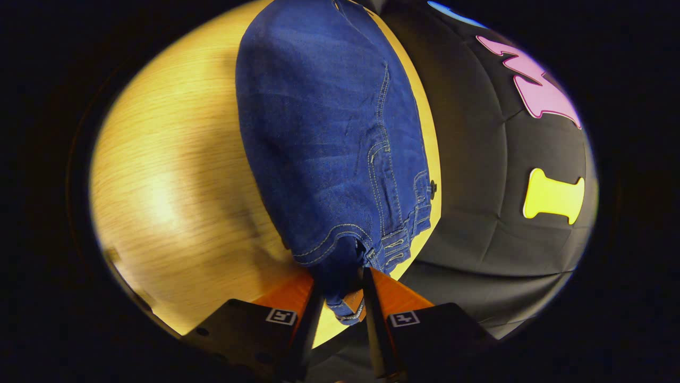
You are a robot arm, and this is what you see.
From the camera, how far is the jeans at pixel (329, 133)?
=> approx. 12.4 centimetres
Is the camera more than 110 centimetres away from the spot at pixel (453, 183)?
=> no
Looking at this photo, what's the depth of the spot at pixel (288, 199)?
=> approx. 10.4 centimetres
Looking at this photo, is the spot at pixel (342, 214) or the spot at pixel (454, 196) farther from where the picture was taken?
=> the spot at pixel (454, 196)
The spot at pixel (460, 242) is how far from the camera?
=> approx. 50.8 centimetres
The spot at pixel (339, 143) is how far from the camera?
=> approx. 13.2 centimetres
